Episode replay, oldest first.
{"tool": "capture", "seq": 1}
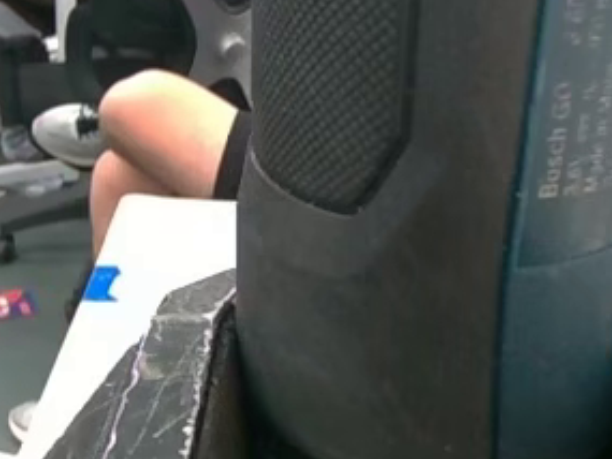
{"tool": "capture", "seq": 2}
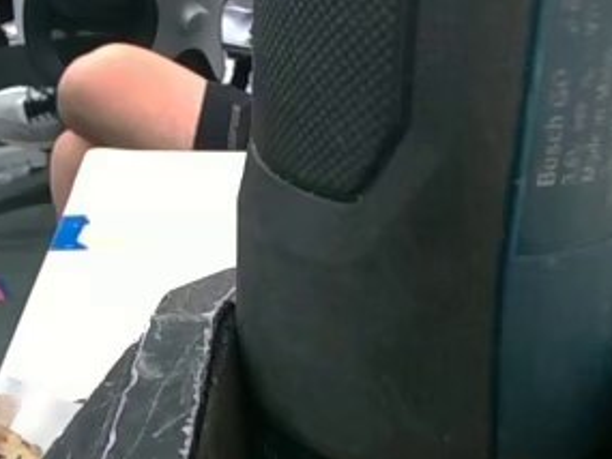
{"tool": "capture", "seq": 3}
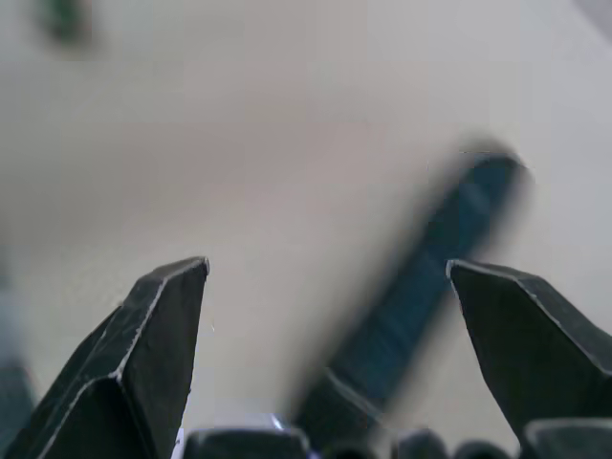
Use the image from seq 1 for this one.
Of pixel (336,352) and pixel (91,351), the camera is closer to pixel (336,352).
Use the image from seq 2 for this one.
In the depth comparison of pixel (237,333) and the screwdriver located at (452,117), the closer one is the screwdriver located at (452,117).
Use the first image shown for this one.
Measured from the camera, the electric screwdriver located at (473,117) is 5.7 centimeters away.
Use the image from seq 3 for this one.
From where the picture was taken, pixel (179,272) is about 8.3 centimeters away.
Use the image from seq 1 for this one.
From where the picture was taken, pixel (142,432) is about 6.4 centimeters away.
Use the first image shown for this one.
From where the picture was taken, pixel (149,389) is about 6.9 centimeters away.
